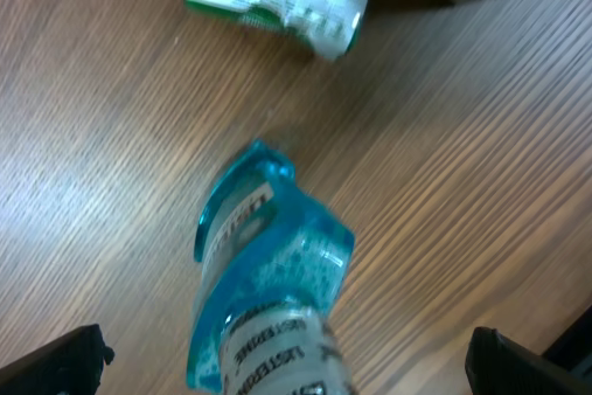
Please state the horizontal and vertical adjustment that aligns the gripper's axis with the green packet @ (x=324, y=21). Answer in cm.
Move the gripper 1.9 cm to the right and 7.4 cm up.

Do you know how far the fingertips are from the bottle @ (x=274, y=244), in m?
It measures 0.029 m.

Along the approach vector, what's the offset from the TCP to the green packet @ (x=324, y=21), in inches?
Around 5.3 in forward.

